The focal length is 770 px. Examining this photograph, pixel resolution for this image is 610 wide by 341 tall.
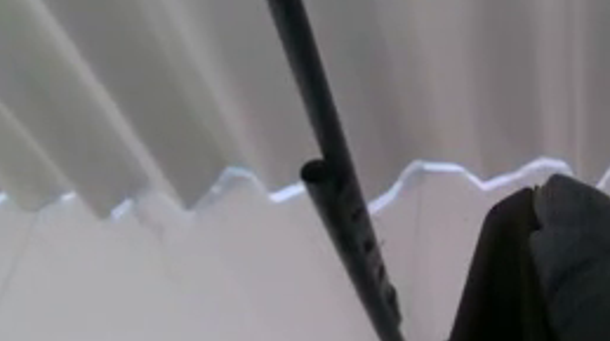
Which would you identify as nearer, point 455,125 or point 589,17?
point 589,17

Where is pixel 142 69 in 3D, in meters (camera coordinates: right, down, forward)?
(-0.259, -0.167, 1.391)

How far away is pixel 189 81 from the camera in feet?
4.685

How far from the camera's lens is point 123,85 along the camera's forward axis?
4.602ft

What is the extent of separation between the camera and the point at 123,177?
161.9cm

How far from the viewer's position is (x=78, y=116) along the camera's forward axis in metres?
1.495

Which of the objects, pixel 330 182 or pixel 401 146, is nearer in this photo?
pixel 330 182

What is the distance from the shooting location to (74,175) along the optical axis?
1577mm

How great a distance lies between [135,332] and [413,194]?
0.571 metres

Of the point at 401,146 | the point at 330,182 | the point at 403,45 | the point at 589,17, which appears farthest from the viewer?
the point at 401,146

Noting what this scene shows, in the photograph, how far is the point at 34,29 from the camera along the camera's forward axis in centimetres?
134.9

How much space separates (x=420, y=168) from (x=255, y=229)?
0.341m

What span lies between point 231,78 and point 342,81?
19.7 cm

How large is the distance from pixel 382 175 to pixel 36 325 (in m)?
0.698

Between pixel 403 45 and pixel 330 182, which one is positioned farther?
pixel 403 45

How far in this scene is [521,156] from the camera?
4.684ft

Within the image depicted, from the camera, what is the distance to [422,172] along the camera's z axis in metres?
1.519

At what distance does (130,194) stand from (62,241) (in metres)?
0.157

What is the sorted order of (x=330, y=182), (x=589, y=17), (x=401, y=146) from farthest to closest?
1. (x=401, y=146)
2. (x=589, y=17)
3. (x=330, y=182)

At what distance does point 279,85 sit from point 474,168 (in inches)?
15.56

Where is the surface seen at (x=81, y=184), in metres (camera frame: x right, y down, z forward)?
(-0.411, 0.031, 1.591)

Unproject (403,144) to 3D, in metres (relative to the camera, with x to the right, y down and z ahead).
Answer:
(0.193, -0.049, 1.465)

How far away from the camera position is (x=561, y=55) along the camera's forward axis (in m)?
1.207
